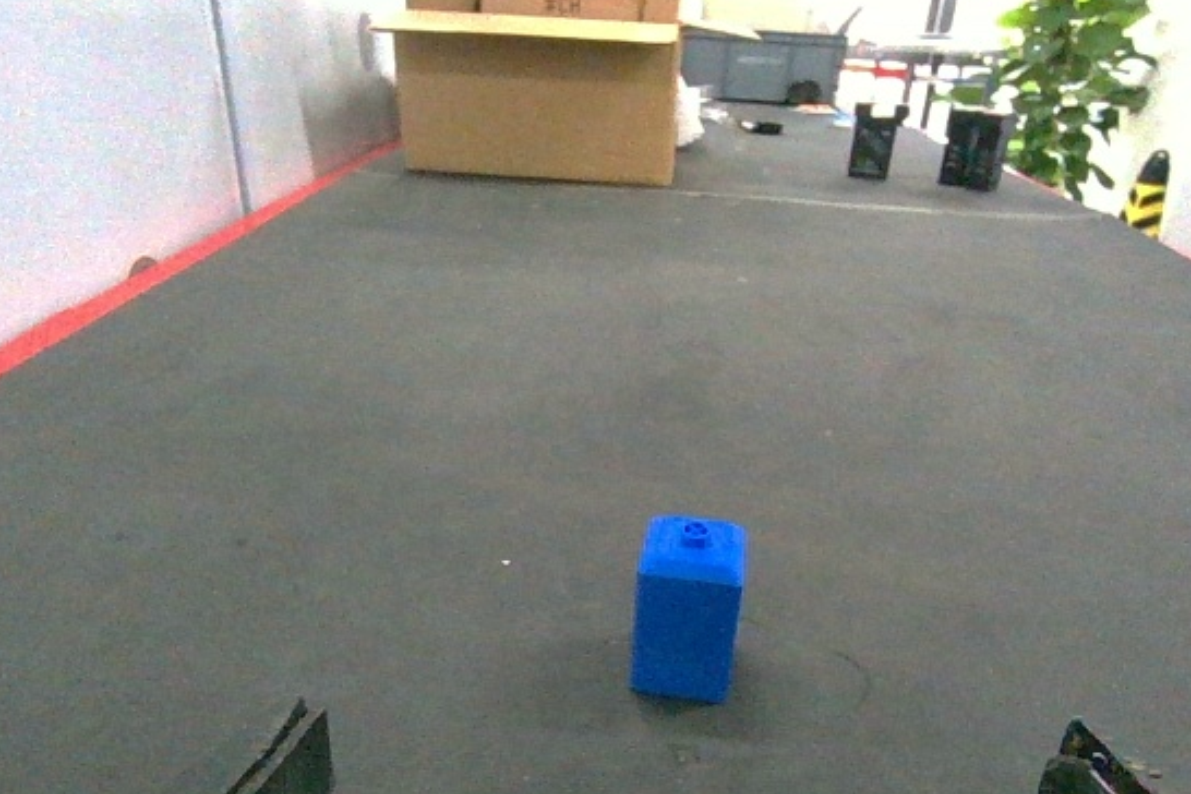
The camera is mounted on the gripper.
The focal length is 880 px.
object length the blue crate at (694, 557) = 8 cm
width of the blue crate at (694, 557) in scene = 4 cm
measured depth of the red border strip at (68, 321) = 80 cm
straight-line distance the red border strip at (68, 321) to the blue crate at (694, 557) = 72 cm
